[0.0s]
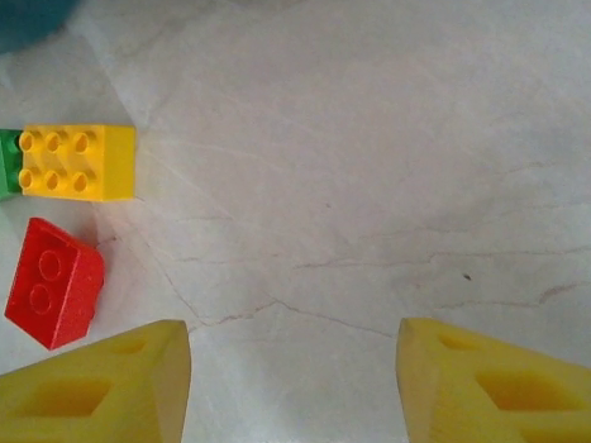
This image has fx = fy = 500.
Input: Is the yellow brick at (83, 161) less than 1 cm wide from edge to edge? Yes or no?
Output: no
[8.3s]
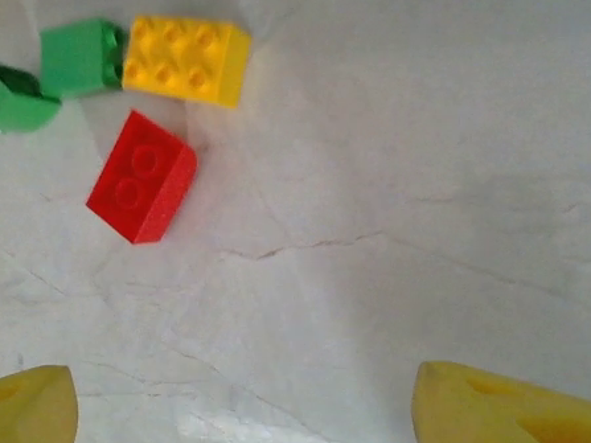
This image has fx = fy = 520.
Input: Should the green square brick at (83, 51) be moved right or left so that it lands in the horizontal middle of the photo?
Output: right
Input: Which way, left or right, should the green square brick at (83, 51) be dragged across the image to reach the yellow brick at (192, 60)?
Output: right
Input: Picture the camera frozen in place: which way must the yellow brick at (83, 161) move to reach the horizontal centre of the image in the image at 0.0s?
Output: right
